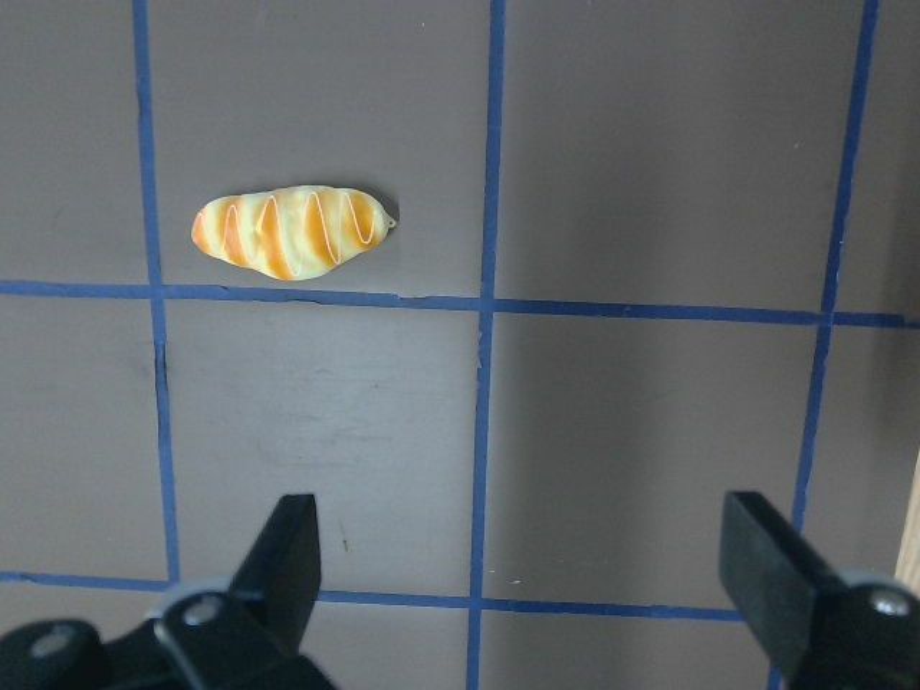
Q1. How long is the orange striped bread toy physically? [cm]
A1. 13.3 cm

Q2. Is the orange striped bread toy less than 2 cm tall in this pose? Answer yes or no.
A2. No

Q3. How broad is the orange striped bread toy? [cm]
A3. 5.9 cm

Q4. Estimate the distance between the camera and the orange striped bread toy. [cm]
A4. 43.6 cm

